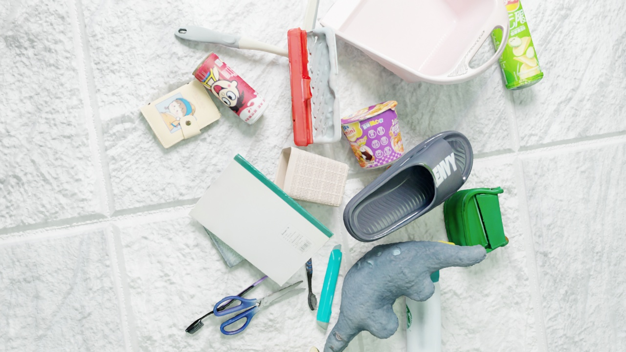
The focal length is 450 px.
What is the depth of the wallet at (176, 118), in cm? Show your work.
Edges: (152, 130), (211, 98)
True size parallel to the image plane ≈ 11.7 cm
Size in pixels = √((211 - 152)² + (130 - 98)²) = 67 px
Depth = focal length × true size / size in pixels = 450 × 11.7 / 67 = 78.6 cm
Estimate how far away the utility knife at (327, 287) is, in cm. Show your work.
Edges: (337, 244), (321, 328)
True size parallel to the image plane ≈ 15.9 cm
Size in pixels = √((337 - 321)² + (328 - 244)²) = 86 px
Depth = focal length × true size / size in pixels = 450 × 15.9 / 86 = 83.2 cm
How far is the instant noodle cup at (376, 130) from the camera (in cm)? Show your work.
Edges: (366, 107), (385, 165)
True size parallel to the image plane ≈ 11.1 cm
Size in pixels = √((385 - 366)² + (165 - 107)²) = 61 px
Depth = focal length × true size / size in pixels = 450 × 11.1 / 61 = 81.9 cm
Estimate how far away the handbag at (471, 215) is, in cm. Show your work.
Edges: (487, 188), (487, 252)
True size parallel to the image plane ≈ 12.6 cm
Size in pixels = 252 - 188 = 64 px
Depth = focal length × true size / size in pixels = 450 × 12.6 / 64 = 88.6 cm
